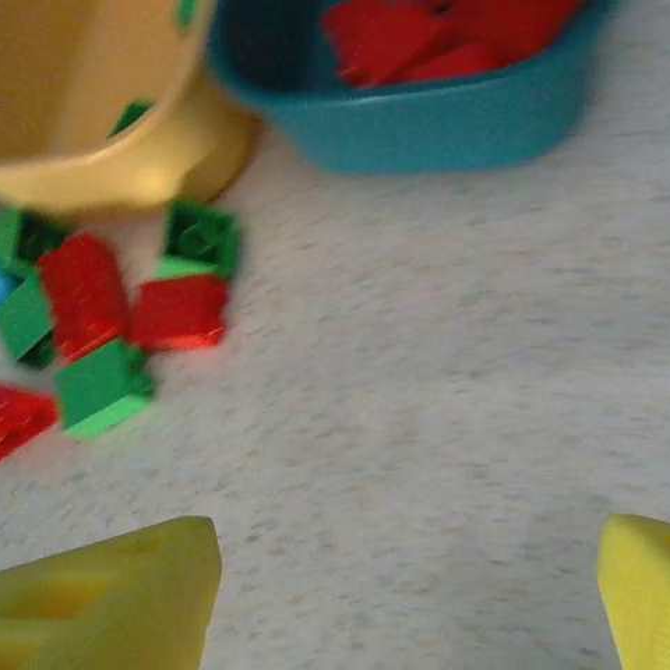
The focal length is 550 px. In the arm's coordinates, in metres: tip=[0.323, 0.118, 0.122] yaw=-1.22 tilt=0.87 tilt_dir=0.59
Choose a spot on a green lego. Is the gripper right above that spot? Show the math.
Green lego: at (103, 387)
Spot straight below the gripper: (492, 550)
Error right in the image ≈ -0.166 m
Error up in the image ≈ 0.069 m
Image right, in the arm's axes = (cos(yaw), sin(yaw)) = (cos(-1.22), sin(-1.22)) = (0.344, -0.939)
Image up, in the arm's axes = (-sin(yaw), cos(yaw)) = (0.939, 0.344)
Move = error right · image right + error up · image up = -0.166 · (0.344, -0.939) + 0.069 · (0.939, 0.344) = (0.008, 0.180) m
New position = tip + move = (0.323, 0.118) + (0.008, 0.180) = (0.331, 0.298) m
Length of the move = √(0.008² + 0.180²) = 0.180 m
Lined up (within 0.02 m)? 0.180 ≥ 0.02, so no
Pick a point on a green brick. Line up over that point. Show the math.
Green brick: at (23, 317)
Spot straight below the gripper: (492, 550)
Error right in the image ≈ -0.226 m
Error up in the image ≈ 0.110 m
Image right, in the arm's axes = (cos(yaw), sin(yaw)) = (cos(-1.22), sin(-1.22)) = (0.344, -0.939)
Image up, in the arm's axes = (-sin(yaw), cos(yaw)) = (0.939, 0.344)
Move = error right · image right + error up · image up = -0.226 · (0.344, -0.939) + 0.110 · (0.939, 0.344) = (0.026, 0.250) m
New position = tip + move = (0.323, 0.118) + (0.026, 0.250) = (0.349, 0.368) m
Length of the move = √(0.026² + 0.250²) = 0.251 m
Lined up already (within 0.02 m)? 0.251 ≥ 0.02, so no
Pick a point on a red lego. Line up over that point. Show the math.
Red lego: at (78, 272)
Spot straight below the gripper: (492, 550)
Error right in the image ≈ -0.190 m
Error up in the image ≈ 0.128 m
Image right, in the arm's axes = (cos(yaw), sin(yaw)) = (cos(-1.22), sin(-1.22)) = (0.344, -0.939)
Image up, in the arm's axes = (-sin(yaw), cos(yaw)) = (0.939, 0.344)
Move = error right · image right + error up · image up = -0.190 · (0.344, -0.939) + 0.128 · (0.939, 0.344) = (0.055, 0.222) m
New position = tip + move = (0.323, 0.118) + (0.055, 0.222) = (0.378, 0.340) m
Length of the move = √(0.055² + 0.222²) = 0.229 m
Lined up already (within 0.02 m)? 0.229 ≥ 0.02, so no
